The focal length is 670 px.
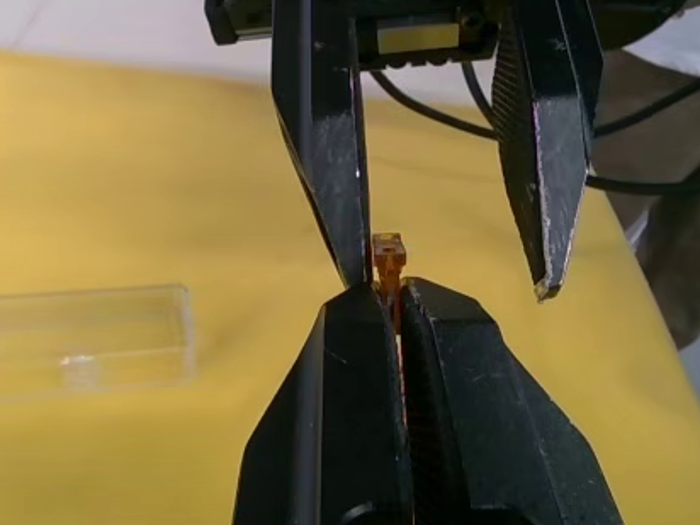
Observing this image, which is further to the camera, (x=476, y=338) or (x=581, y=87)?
(x=581, y=87)

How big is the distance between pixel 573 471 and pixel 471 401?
1.1 cm

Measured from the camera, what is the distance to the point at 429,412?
0.07 m

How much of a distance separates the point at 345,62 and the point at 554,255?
49mm

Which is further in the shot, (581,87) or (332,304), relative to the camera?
(581,87)

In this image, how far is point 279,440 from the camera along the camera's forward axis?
66 millimetres

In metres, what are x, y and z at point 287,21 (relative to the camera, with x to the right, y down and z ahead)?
(-0.012, -0.045, 0.124)

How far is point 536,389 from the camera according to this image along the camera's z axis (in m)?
0.07

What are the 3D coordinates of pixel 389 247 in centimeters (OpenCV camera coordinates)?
(0.6, -0.3, 10.6)

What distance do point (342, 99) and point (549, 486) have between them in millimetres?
74

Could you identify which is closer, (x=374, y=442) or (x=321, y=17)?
(x=374, y=442)

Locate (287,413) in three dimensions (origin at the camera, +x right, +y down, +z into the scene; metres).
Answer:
(-0.006, 0.015, 0.068)

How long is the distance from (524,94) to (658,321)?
0.28 m

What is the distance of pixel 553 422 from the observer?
0.07 meters

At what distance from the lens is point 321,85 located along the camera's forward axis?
11.7 cm

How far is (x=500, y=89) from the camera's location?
0.412ft

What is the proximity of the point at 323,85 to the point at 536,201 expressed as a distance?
0.135 feet

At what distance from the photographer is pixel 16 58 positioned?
17.43 inches

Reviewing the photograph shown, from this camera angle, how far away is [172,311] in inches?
11.62

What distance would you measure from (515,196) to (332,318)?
0.05m

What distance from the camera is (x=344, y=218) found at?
10.6 centimetres
